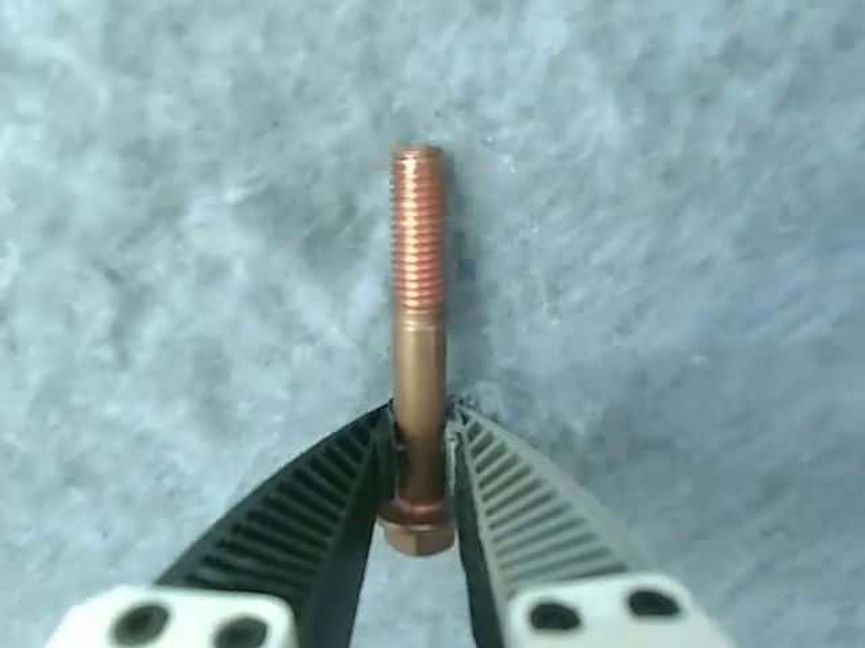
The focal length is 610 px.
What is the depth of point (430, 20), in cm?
9.6
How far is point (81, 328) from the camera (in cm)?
12.4
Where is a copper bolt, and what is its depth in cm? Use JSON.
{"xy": [419, 529], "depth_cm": 12.1}
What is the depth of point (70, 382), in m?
0.131
